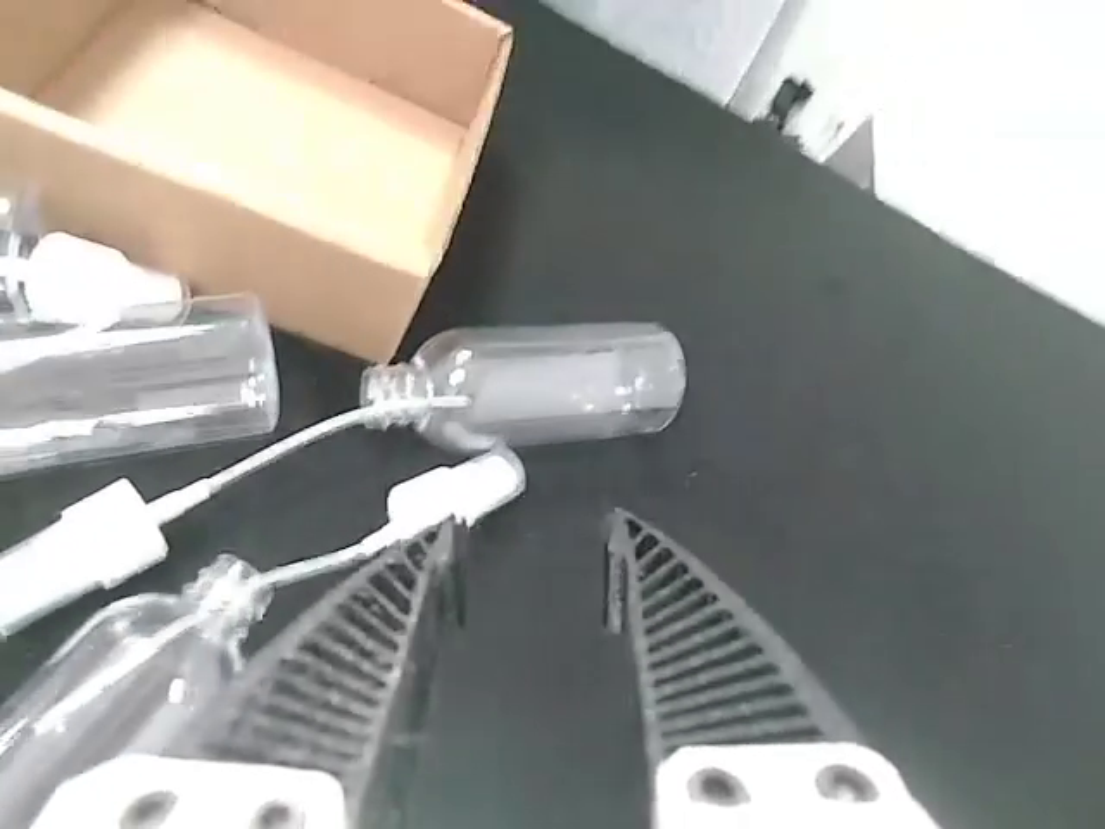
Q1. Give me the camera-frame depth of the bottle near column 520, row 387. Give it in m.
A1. about 0.254 meters

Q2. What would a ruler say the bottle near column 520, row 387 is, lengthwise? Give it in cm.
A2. about 11.5 centimeters

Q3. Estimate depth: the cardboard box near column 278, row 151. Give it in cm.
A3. about 30.0 centimeters

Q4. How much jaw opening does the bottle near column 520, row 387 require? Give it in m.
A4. about 0.040 meters

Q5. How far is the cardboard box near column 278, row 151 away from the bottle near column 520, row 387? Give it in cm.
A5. about 13.9 centimeters

